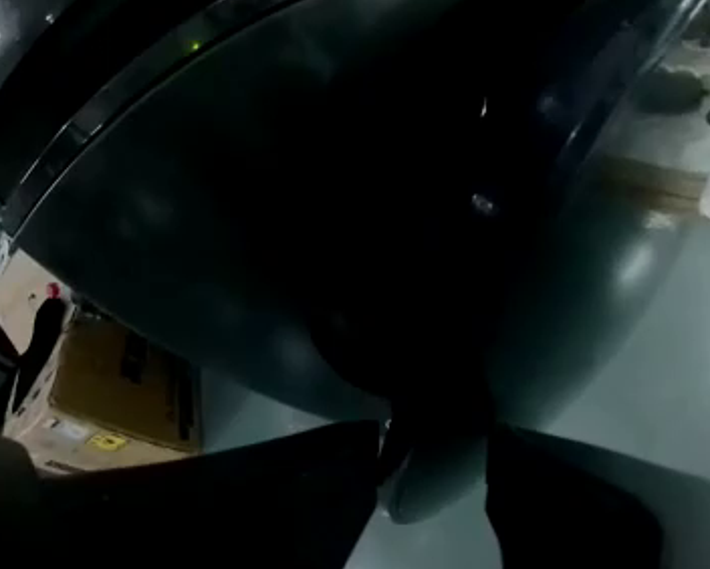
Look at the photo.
**how far point (x=674, y=277) from point (x=704, y=283)
(Unit: centimetres) Tell me briefly.**
Around 9.8 centimetres.

**What's nearer the camera in this picture, point (x=176, y=436) or point (x=650, y=440)? Answer in a sentence.**
Pretty sure it's point (x=650, y=440).

**For point (x=704, y=283) and point (x=702, y=218), which is farther from the camera? Answer in a sentence.**
Point (x=702, y=218) is further.

**From the camera, how far is point (x=170, y=410)? (Unit: centimetres) Tell me briefly.**
87.3 centimetres.

**Tell me how far into the scene point (x=674, y=277) sits, measured from the camera. (Unit: centimetres) Tell me briefly.**
Somewhere near 51.2 centimetres.

